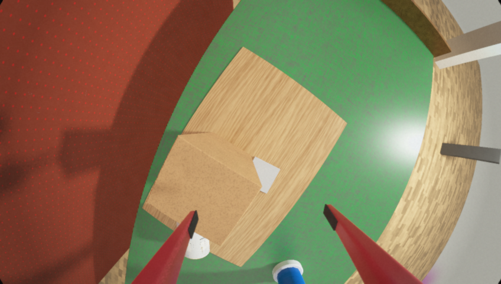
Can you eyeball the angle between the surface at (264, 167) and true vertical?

90°

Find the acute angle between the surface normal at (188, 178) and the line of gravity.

0°

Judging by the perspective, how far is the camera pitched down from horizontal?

85°

